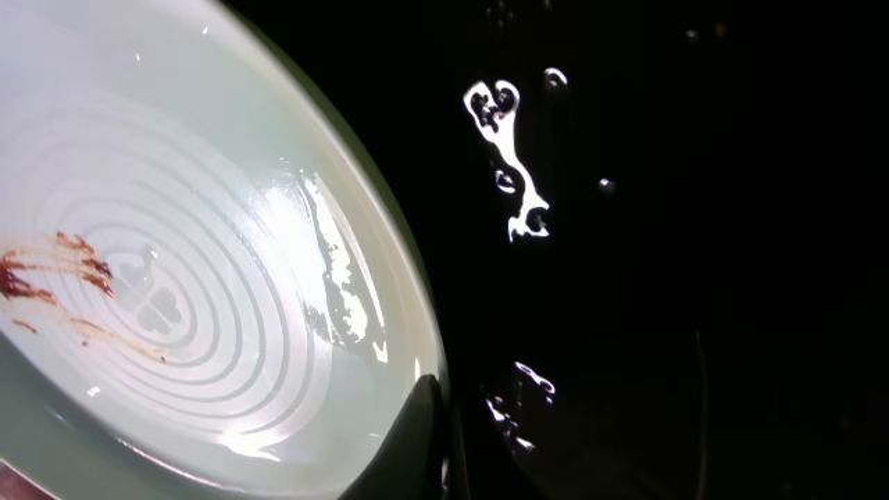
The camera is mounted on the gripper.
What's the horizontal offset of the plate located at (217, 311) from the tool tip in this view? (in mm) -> 63 millimeters to the left
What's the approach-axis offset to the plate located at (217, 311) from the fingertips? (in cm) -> 3.6 centimeters
